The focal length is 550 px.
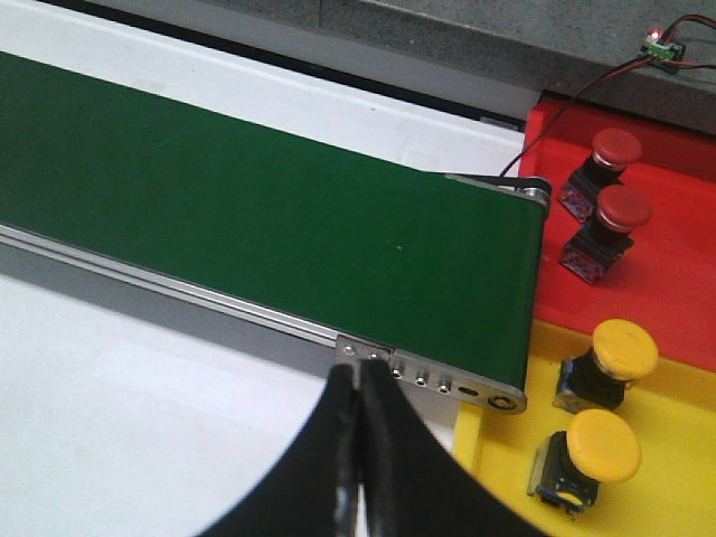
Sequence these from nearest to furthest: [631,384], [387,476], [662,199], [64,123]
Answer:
[387,476], [631,384], [64,123], [662,199]

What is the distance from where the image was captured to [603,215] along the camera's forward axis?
39.2 centimetres

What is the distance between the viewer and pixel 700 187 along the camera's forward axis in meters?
0.520

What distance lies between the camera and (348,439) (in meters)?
0.084

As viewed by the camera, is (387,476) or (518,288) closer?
(387,476)

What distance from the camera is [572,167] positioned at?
0.523m

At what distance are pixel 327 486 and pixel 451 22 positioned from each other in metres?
0.481

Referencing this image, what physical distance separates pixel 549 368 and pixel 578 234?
10.7cm

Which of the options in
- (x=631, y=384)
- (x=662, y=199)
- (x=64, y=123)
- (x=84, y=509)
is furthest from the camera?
(x=662, y=199)

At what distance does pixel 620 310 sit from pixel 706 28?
0.963 feet

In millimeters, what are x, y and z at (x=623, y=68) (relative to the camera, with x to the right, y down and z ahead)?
(225, -156, 463)

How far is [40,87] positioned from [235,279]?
9.28 inches

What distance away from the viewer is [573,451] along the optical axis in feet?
0.936

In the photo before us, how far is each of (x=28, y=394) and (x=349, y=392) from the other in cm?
33.5

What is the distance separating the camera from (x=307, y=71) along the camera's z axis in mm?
580

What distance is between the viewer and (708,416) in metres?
0.381

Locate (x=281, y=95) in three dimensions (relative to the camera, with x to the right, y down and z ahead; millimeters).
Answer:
(-73, -160, 554)

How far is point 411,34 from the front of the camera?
50.0 centimetres

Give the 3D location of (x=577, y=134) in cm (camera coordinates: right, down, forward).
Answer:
(21.5, -11.6, 53.2)

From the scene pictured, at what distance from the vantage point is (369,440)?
0.086 metres

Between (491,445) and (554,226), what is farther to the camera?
(554,226)

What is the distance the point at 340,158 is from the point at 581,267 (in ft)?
0.681
